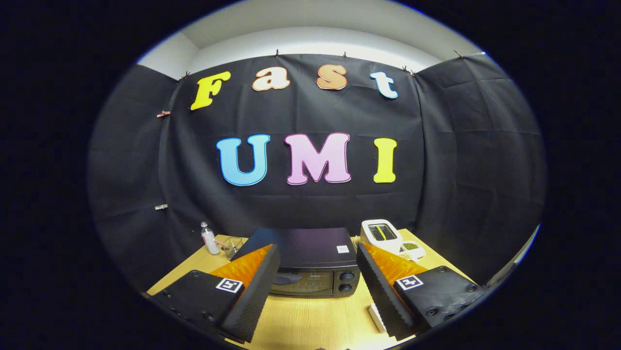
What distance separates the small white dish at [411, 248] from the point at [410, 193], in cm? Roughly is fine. roughly 61cm
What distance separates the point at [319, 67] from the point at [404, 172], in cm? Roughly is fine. roughly 105cm
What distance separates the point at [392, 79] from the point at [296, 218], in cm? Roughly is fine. roughly 139cm
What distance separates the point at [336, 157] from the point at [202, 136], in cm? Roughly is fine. roughly 90cm
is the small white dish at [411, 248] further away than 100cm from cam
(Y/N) N
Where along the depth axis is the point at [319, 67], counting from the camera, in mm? Depth: 843mm.
